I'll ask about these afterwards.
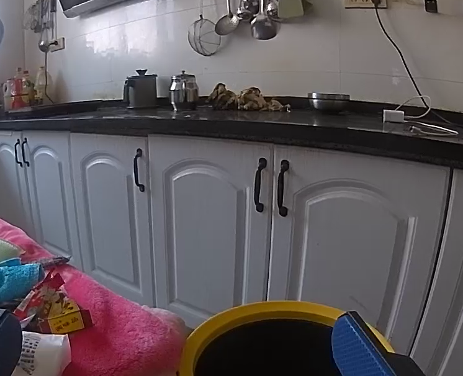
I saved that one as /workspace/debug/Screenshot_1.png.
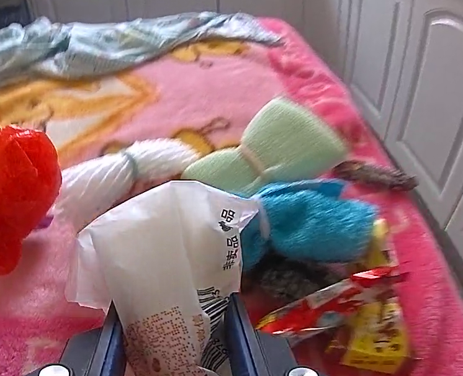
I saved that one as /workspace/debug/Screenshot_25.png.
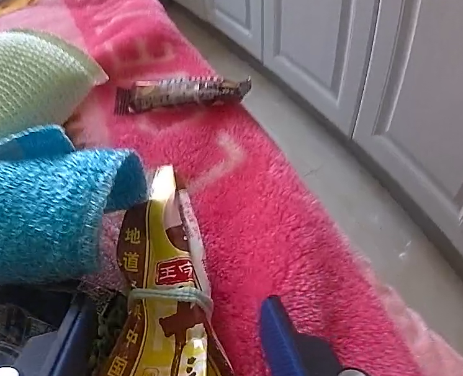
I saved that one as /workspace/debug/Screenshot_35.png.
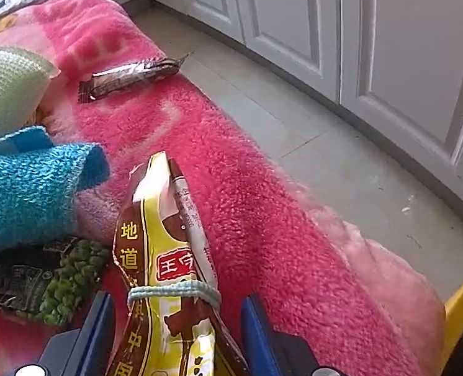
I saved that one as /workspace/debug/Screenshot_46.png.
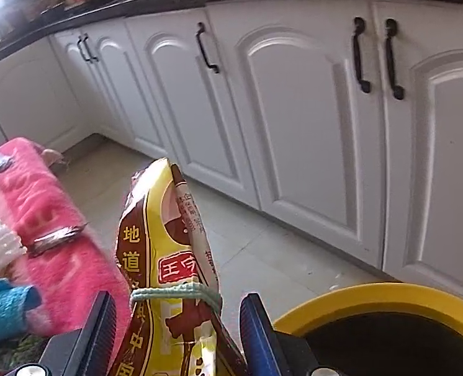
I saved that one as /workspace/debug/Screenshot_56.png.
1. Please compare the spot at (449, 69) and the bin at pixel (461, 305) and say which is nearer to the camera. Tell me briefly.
The bin at pixel (461, 305), by the look of it.
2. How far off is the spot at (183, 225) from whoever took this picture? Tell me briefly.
Depth: 5.0 inches.
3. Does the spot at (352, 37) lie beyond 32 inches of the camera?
No.
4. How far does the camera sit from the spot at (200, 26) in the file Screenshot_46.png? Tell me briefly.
Roughly 55.1 inches.
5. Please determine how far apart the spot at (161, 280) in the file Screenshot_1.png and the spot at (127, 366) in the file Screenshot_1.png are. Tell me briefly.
Roughly 33.0 inches in a straight line.
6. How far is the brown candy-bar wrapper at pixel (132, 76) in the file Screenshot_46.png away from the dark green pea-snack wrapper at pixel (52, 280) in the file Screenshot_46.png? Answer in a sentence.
It comes to 6.2 inches.
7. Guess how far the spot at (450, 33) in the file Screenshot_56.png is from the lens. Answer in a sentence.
The camera is 16.5 inches from the spot at (450, 33) in the file Screenshot_56.png.
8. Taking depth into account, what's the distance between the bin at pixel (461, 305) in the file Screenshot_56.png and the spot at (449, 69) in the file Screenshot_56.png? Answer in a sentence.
My estimate is 13.1 inches.
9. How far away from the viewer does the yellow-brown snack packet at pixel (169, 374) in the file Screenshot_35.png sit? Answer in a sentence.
The depth is 4.0 inches.
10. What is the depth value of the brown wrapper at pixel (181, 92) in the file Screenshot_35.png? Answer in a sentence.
The camera is 8.7 inches from the brown wrapper at pixel (181, 92) in the file Screenshot_35.png.
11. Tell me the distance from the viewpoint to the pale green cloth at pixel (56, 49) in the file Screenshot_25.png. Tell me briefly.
23.1 inches, roughly.
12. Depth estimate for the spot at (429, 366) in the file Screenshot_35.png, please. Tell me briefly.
About 5.2 inches from the camera.
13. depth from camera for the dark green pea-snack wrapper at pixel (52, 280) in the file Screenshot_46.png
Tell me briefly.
About 5.9 inches from the camera.
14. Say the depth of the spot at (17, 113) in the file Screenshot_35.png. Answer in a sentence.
The camera is 5.9 inches from the spot at (17, 113) in the file Screenshot_35.png.
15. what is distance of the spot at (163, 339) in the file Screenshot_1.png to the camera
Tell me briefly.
Roughly 15.2 inches from the viewpoint.
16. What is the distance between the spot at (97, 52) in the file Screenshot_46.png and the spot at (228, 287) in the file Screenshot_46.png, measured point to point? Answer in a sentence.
My estimate is 9.6 inches.
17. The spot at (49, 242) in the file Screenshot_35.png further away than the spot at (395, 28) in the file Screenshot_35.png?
No.
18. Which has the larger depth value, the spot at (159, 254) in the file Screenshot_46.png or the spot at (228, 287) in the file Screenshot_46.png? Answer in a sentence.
I think the spot at (228, 287) in the file Screenshot_46.png.
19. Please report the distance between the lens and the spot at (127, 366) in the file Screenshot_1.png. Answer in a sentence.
It's 13.2 inches away.
